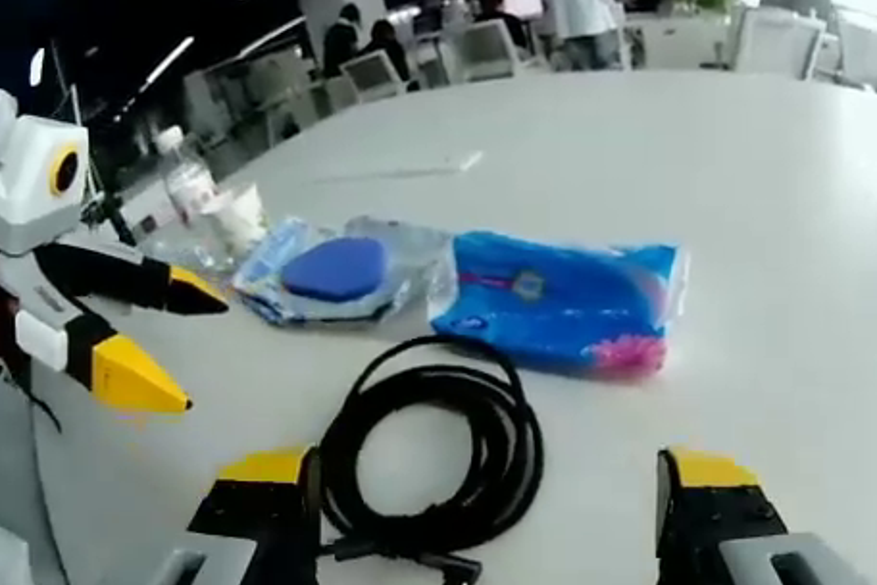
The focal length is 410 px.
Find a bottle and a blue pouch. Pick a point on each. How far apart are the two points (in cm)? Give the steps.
Bottle: at (185, 174), depth ≈ 35.0 cm
Blue pouch: at (562, 308), depth ≈ 22.7 cm
Gap in the image plane ≈ 39.1 cm
Depth gap = 35.0 − 22.7 = 12.3 cm
Straight-line distance = √(gap in the image plane² + depth gap²) = √(39.1² + 12.3²) = 41.0 cm
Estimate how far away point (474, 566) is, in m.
0.119
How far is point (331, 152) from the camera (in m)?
0.722
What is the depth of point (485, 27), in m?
2.273
